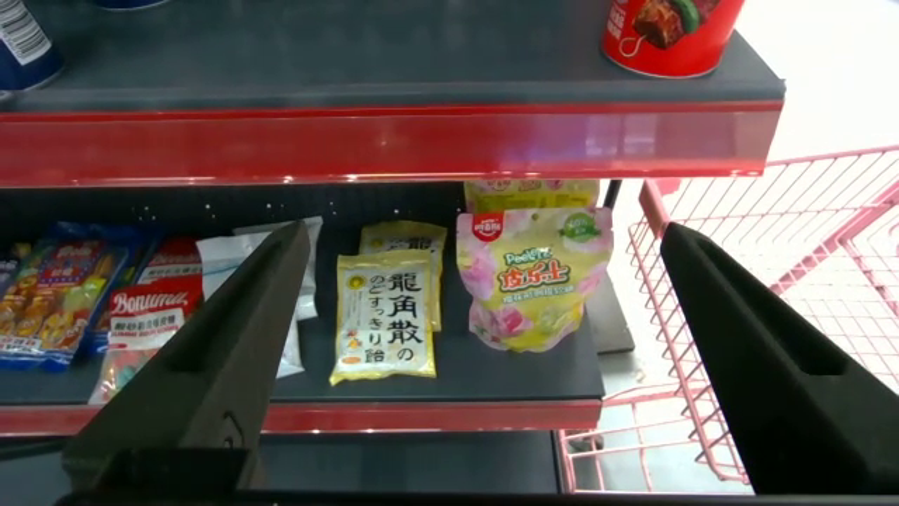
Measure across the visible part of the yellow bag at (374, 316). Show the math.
Physical size ≈ 12.4 cm
Edges: (337, 319), (427, 314)
Apparent size = √((427 - 337)² + (319 - 314)²) = 90 px
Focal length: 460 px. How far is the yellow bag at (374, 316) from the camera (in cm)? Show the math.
Distance = focal length × physical size / apparent size = 460 × 12.4 / 90 = 63.4 cm
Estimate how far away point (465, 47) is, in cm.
27.6
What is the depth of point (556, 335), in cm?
63.6
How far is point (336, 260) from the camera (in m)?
0.718
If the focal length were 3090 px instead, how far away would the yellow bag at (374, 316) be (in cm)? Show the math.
Distance = focal length × physical size / apparent size = 3090 × 12.4 / 90 = 425.7 cm
